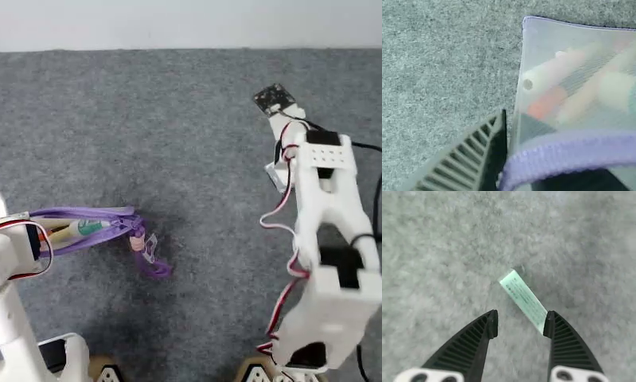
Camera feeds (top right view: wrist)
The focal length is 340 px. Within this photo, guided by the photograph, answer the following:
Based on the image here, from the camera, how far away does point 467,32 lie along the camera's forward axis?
11.30 inches

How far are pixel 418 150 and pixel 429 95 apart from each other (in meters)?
0.04

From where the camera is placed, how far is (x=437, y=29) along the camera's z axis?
0.949 ft

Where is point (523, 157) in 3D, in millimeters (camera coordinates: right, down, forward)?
(4, 18, 99)

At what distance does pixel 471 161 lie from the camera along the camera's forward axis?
105mm

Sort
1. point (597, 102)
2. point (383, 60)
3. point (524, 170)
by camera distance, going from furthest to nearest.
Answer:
point (383, 60) > point (597, 102) > point (524, 170)

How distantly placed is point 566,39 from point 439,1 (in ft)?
0.37

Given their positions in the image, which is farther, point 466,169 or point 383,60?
point 383,60

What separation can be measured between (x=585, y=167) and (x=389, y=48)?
0.24 metres

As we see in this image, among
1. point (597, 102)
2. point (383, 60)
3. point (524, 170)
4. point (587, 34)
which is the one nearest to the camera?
point (524, 170)

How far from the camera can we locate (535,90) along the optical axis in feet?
0.86

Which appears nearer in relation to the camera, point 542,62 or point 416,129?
point 542,62

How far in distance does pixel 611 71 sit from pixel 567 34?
46 millimetres

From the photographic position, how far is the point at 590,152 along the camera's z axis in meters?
0.09

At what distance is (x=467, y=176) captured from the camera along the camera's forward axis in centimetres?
9.7

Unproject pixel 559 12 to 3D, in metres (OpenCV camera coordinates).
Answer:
(0.043, -0.070, 0.281)

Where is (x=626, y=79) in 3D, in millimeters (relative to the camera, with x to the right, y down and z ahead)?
(89, -12, 254)

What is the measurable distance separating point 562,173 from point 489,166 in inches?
0.89

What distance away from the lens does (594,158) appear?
9.0 cm

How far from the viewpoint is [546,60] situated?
0.866ft

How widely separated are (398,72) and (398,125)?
43mm

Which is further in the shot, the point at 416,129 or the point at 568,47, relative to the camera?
the point at 416,129

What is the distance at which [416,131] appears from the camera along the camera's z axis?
285mm
